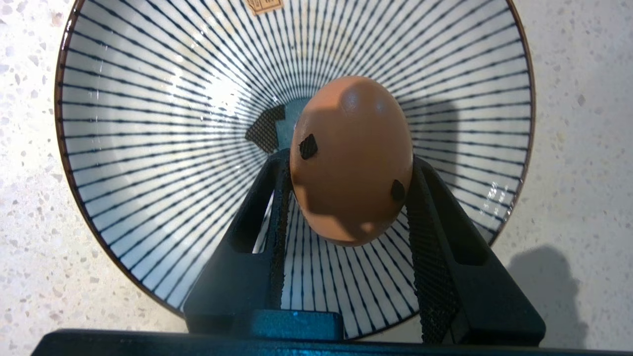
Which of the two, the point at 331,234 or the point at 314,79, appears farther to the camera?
the point at 314,79

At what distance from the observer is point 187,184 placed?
14.3cm

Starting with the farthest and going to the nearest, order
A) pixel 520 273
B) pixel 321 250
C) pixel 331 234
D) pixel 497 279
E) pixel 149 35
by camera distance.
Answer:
pixel 520 273 → pixel 321 250 → pixel 149 35 → pixel 331 234 → pixel 497 279

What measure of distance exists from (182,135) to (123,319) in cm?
10.5

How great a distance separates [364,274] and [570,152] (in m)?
0.126

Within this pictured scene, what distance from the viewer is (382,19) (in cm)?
13.4

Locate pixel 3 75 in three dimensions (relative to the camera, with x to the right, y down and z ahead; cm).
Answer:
(-13.7, -4.6, 13.7)

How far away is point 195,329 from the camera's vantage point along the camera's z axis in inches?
2.55

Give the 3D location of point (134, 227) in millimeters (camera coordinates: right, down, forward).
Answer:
(-77, 20, 132)

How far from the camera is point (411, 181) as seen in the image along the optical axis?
0.350 ft

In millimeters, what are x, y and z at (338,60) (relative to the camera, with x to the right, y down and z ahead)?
(8, -52, 139)

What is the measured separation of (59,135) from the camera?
112 mm

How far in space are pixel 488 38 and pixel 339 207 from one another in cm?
9.2

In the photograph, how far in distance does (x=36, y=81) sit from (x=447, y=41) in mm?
179

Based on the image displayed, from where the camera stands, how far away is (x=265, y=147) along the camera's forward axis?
14.3 cm

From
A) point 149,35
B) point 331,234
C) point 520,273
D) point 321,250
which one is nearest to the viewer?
point 331,234

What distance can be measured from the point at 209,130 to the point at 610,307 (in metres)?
0.246

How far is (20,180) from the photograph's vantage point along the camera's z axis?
14.7 cm

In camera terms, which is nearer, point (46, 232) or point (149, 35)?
point (149, 35)

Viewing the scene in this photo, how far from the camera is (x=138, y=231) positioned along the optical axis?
0.132 meters

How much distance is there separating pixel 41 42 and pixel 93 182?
2.75 inches

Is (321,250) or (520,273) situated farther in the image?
(520,273)

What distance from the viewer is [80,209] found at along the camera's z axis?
11.8 centimetres
